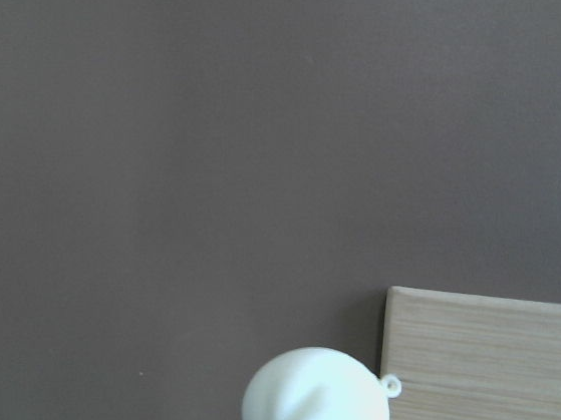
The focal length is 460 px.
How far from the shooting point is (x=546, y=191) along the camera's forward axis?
0.725 ft

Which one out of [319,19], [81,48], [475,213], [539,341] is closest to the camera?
[539,341]

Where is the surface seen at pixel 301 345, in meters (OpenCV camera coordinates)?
(0.011, 0.069, 0.235)

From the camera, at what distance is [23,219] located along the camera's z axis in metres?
0.27

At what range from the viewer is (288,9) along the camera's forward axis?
0.25 meters

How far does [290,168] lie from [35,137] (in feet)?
0.50

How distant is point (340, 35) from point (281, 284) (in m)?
0.13

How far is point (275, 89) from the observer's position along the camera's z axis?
0.817 ft

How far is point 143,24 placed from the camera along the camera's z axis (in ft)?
0.87

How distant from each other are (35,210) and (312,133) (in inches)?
6.48

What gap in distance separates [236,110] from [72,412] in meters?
0.19

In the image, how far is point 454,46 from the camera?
0.769ft

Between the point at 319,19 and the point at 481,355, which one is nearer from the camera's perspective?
the point at 481,355

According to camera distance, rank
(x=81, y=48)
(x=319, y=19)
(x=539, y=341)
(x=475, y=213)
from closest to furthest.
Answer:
(x=539, y=341) < (x=475, y=213) < (x=319, y=19) < (x=81, y=48)

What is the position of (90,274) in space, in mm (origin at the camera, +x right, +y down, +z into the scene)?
(-106, 36, 259)

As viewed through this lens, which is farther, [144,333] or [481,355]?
[144,333]

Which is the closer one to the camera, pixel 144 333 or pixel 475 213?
pixel 475 213

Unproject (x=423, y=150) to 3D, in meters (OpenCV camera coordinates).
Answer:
(0.072, -0.030, 0.233)

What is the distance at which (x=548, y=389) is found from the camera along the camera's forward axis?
0.649 feet

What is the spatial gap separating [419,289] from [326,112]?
4.00 inches

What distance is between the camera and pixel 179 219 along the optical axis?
25.3cm

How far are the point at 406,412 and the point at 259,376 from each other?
6.9 cm

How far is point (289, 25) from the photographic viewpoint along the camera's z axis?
0.822 feet
